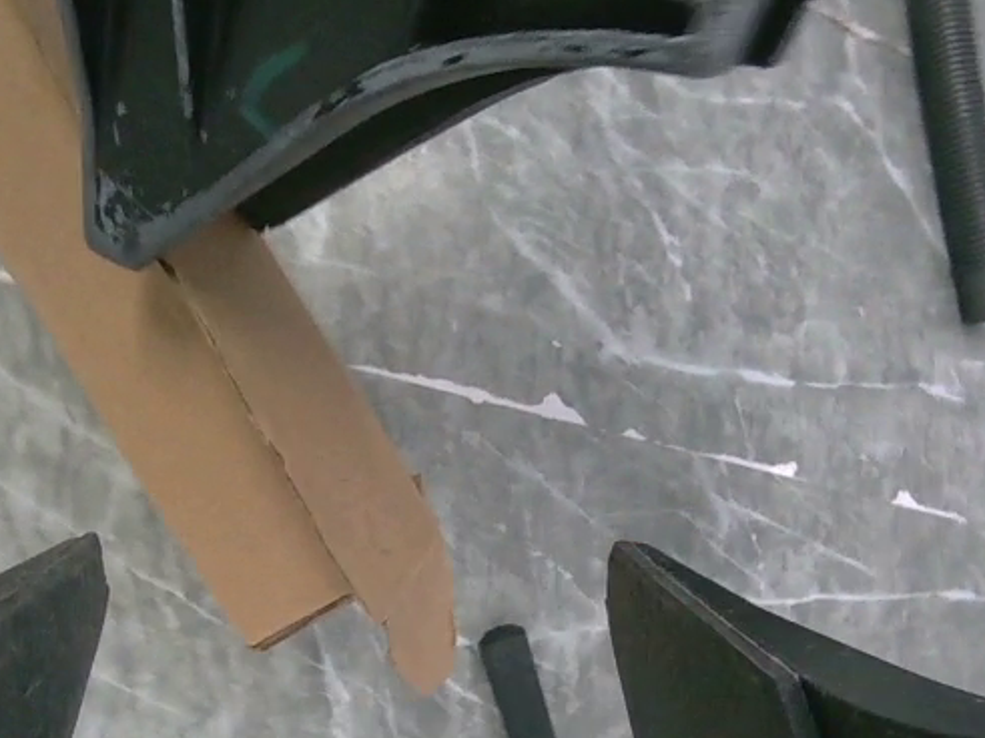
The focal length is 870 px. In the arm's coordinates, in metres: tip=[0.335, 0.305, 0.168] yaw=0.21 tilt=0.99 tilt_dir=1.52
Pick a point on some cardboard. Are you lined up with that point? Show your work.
Cardboard: at (221, 432)
Spot straight below the gripper: (272, 552)
Error right in the image ~ -0.012 m
Error up in the image ~ 0.028 m
Image right, in the arm's axes = (cos(yaw), sin(yaw)) = (cos(0.21), sin(0.21)) = (0.978, 0.208)
Image up, in the arm's axes = (-sin(yaw), cos(yaw)) = (-0.208, 0.978)
Move = error right * image right + error up * image up = -0.012 * (0.978, 0.208) + 0.028 * (-0.208, 0.978) = (-0.018, 0.025) m
Goal = tip + move = (0.335, 0.305) + (-0.018, 0.025) = (0.317, 0.330) m
Length of the move = sqrt((-0.018)**2 + 0.025**2) = 0.031 m
Lined up (within 0.02 m)? 0.031 >= 0.02, so no
